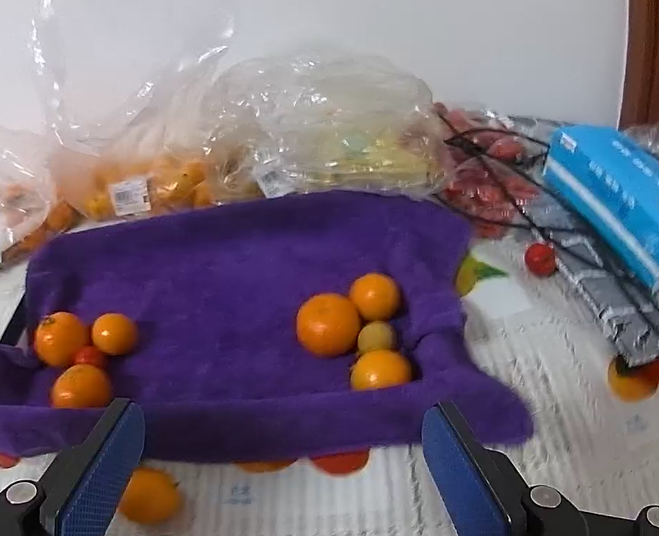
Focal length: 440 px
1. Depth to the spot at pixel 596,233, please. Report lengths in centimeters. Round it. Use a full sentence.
The camera is separated from the spot at pixel 596,233 by 32 cm.
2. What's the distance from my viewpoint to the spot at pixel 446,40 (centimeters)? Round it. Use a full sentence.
The distance between the lens and the spot at pixel 446,40 is 45 cm.
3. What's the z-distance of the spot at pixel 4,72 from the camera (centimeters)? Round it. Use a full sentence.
The spot at pixel 4,72 sits 41 cm from the camera.
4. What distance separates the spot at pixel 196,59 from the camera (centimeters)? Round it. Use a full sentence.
The spot at pixel 196,59 is at a depth of 29 cm.
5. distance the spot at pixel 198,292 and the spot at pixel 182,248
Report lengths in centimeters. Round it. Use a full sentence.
The segment joining the spot at pixel 198,292 and the spot at pixel 182,248 has a length of 6 cm.
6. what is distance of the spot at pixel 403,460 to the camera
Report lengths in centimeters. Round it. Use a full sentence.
Measured from the camera, the spot at pixel 403,460 is 22 cm away.
